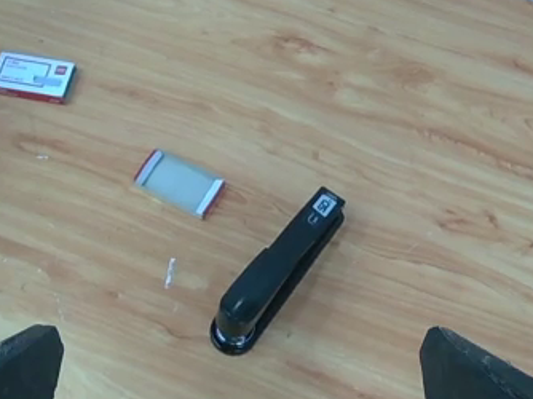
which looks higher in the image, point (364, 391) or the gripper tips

the gripper tips

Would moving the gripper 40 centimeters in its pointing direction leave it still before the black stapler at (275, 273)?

no

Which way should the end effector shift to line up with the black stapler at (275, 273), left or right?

right

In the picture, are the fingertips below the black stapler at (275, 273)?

yes

